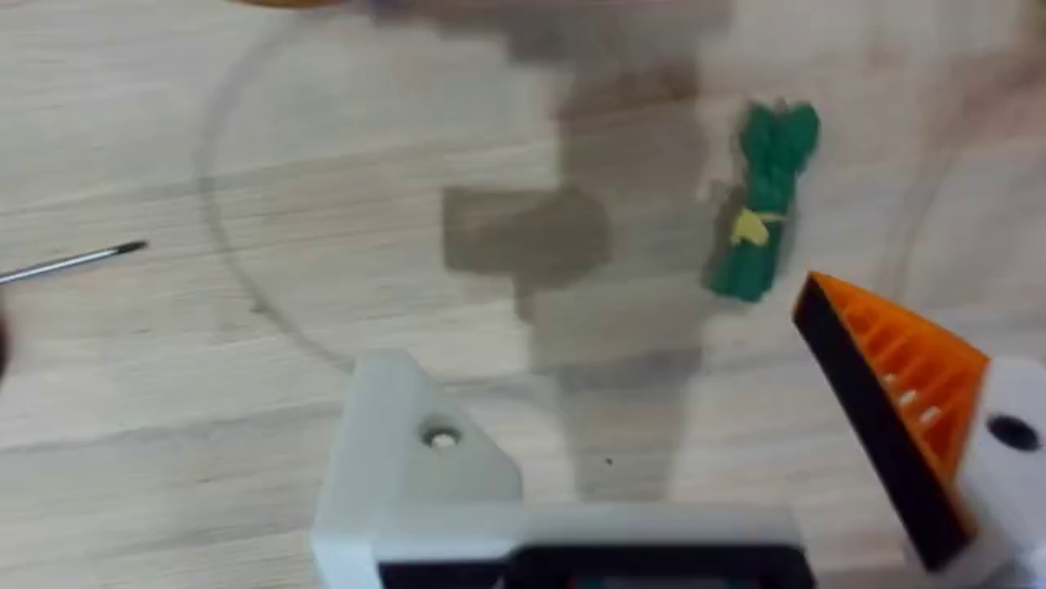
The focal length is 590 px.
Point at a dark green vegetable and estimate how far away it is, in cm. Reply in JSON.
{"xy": [760, 205], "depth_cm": 30.8}
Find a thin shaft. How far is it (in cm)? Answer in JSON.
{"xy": [74, 262], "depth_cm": 33.2}
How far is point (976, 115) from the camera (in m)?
0.307
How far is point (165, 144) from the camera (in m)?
0.319
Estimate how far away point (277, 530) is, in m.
0.370
